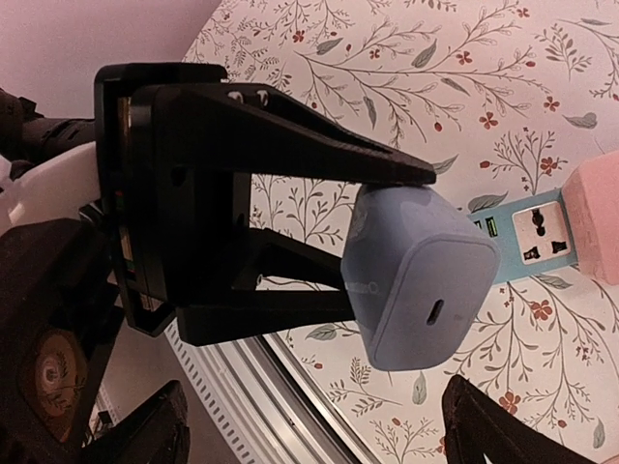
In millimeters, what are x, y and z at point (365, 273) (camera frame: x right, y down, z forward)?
(14, 11, 87)

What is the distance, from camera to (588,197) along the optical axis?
0.368 feet

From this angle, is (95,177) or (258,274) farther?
(258,274)

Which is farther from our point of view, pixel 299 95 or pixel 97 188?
pixel 299 95

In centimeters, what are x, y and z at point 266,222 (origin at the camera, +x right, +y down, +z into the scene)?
(-4.5, -0.8, 33.5)

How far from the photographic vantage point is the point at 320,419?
0.918ft

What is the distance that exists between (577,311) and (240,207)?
0.23m

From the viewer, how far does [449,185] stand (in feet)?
0.78

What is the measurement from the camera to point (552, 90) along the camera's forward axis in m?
0.19

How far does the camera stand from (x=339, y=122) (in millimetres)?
297

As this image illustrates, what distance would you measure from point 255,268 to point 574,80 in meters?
0.27

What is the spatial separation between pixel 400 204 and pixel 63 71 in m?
0.58

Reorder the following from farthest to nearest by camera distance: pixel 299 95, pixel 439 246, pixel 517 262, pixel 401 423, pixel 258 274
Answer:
pixel 299 95, pixel 401 423, pixel 517 262, pixel 258 274, pixel 439 246

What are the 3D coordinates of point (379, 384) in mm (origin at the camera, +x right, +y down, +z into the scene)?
(57, 129, 252)

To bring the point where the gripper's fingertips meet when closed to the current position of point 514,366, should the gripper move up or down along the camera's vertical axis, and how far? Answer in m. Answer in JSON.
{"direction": "down", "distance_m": 0.046}

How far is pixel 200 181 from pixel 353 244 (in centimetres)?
5.7

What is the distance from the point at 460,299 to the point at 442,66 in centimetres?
24.5

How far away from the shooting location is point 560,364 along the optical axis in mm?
175

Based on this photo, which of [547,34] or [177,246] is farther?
[547,34]

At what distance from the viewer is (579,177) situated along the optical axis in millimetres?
115

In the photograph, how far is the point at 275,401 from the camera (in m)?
0.31

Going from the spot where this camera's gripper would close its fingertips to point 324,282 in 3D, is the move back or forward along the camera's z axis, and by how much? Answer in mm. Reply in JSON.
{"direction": "forward", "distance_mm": 40}

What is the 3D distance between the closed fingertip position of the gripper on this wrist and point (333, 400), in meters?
0.21

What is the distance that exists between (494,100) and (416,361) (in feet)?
0.74

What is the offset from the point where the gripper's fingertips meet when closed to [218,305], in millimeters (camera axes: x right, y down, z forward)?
(-31, -28, 9)

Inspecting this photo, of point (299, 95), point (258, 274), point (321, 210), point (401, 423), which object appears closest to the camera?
point (258, 274)

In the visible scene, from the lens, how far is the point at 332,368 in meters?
0.28
